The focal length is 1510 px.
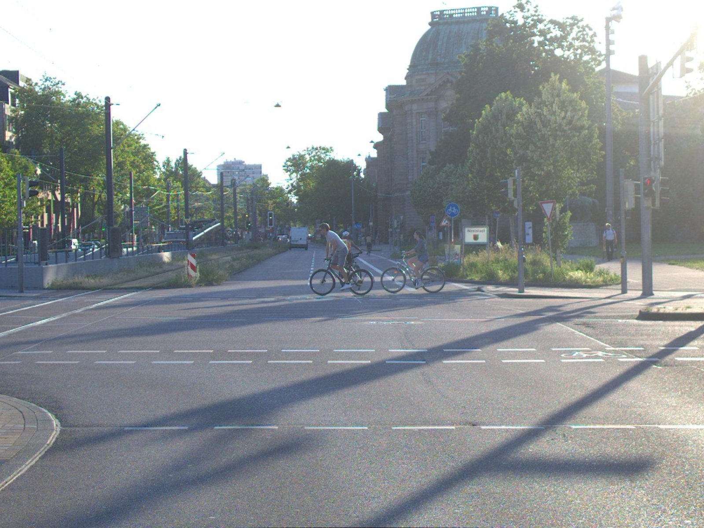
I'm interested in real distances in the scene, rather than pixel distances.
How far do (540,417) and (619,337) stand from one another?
9.95 metres

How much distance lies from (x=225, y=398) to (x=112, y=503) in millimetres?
5567

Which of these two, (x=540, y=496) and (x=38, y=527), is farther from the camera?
(x=540, y=496)

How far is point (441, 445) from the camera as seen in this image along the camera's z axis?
11.1 m

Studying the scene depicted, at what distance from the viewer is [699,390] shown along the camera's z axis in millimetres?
14910

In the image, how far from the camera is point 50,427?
12065 mm

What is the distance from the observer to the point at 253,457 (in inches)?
415

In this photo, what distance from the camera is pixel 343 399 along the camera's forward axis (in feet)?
46.2

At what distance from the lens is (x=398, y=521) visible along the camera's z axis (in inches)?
323

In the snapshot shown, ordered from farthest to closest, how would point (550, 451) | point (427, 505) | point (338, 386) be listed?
point (338, 386), point (550, 451), point (427, 505)

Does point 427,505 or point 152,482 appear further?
point 152,482

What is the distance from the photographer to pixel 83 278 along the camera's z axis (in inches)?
1809

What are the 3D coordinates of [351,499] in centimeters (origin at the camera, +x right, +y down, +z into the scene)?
(0, 136, 878)

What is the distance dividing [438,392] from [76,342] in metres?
8.26

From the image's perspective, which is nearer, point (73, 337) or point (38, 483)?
point (38, 483)

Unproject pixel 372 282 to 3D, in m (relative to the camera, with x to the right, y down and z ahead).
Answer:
(0.54, 0.49, 40.44)

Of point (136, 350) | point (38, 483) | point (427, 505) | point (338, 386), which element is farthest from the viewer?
point (136, 350)

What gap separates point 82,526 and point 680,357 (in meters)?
12.2

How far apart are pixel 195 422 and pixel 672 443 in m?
3.79

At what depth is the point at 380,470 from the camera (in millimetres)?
9903

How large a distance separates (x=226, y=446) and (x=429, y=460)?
163cm

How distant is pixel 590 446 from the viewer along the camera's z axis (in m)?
11.0

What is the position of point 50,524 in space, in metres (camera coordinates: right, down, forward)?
(-1.61, 1.38, 8.05)
